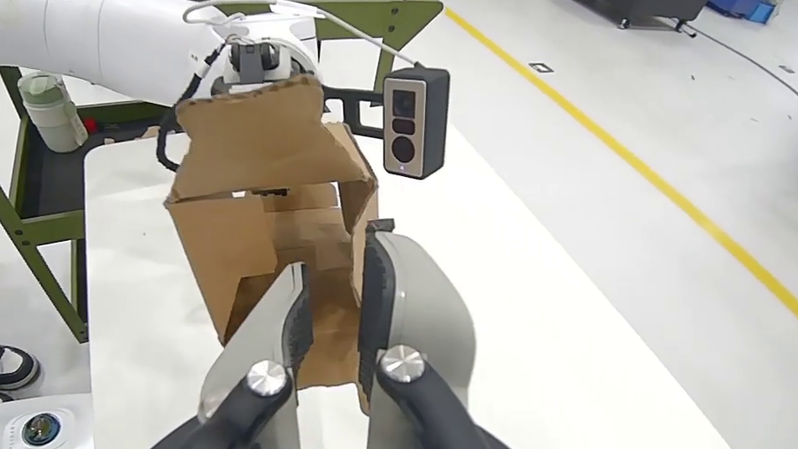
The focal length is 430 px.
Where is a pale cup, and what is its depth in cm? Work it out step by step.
Pixel: (50, 116)
Edge pixels: (31, 121), (72, 101)
Apparent span = sqrt((72 - 31)^2 + (121 - 101)^2) = 46 px
Physical span: about 8.3 cm
Distance = focal length * physical span / apparent span = 430 * 8.3 / 46 = 77.6 cm
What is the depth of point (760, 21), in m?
3.990
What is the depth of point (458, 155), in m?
0.691
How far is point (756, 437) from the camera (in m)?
1.119
